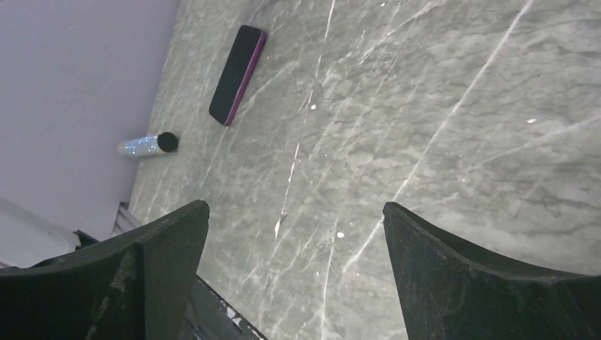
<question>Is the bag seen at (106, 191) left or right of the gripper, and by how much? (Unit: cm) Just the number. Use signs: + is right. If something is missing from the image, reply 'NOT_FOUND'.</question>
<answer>NOT_FOUND</answer>
